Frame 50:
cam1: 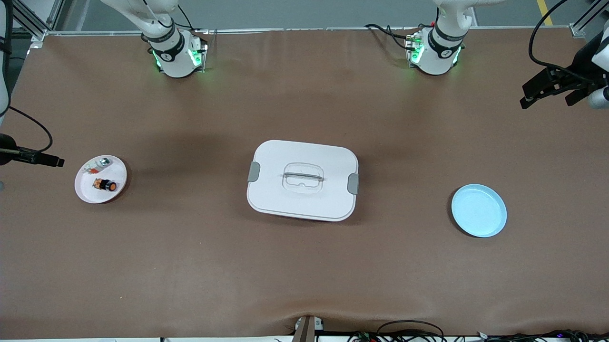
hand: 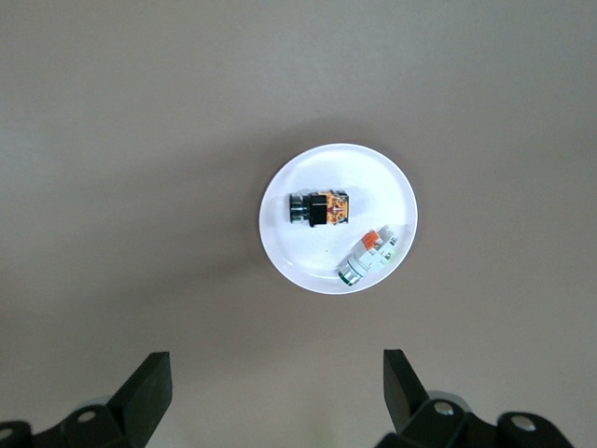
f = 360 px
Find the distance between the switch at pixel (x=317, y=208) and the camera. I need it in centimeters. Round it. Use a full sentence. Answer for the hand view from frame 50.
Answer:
The picture puts the switch at pixel (x=317, y=208) at a depth of 40 cm.
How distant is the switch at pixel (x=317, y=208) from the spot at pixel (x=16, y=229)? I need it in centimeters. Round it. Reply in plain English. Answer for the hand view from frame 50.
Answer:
Straight-line distance, the spot at pixel (x=16, y=229) to the switch at pixel (x=317, y=208): 36 cm.
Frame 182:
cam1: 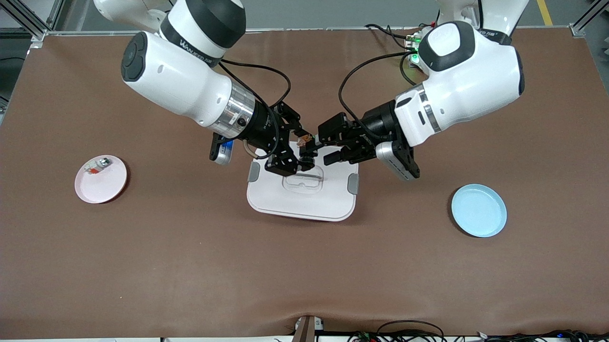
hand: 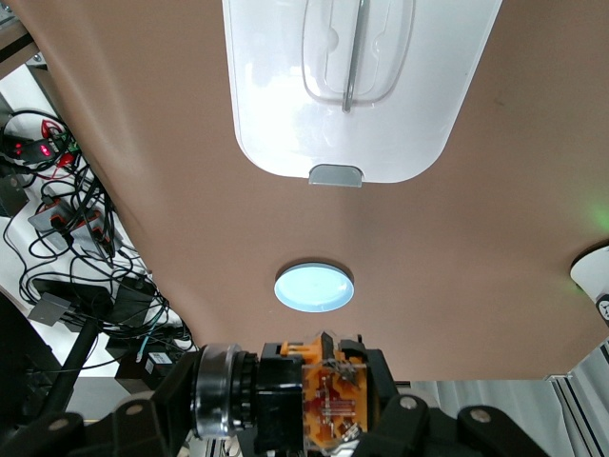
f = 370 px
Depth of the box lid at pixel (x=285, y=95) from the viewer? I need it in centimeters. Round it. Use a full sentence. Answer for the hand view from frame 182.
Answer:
The depth of the box lid at pixel (x=285, y=95) is 38 cm.
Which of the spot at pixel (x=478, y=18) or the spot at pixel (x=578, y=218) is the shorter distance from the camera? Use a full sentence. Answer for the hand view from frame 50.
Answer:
Comparing the spot at pixel (x=478, y=18) with the spot at pixel (x=578, y=218), the nearer to the camera is the spot at pixel (x=478, y=18).
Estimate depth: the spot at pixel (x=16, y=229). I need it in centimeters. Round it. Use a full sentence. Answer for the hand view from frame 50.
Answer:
The spot at pixel (x=16, y=229) sits 43 cm from the camera.
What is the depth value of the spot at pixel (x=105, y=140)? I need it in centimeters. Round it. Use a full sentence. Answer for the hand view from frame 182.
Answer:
The distance from the camera to the spot at pixel (x=105, y=140) is 59 cm.
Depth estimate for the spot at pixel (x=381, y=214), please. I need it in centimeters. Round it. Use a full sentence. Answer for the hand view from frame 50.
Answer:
Along the camera's viewing axis, the spot at pixel (x=381, y=214) is 44 cm out.
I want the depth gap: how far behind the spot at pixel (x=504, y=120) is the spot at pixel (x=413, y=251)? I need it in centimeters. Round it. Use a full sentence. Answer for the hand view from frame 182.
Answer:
Behind the spot at pixel (x=504, y=120), at a greater camera distance, sits the spot at pixel (x=413, y=251), by 23 cm.
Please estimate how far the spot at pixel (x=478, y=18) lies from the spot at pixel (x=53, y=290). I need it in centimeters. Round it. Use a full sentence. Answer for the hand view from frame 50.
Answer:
The spot at pixel (x=478, y=18) and the spot at pixel (x=53, y=290) sit about 59 cm from each other.
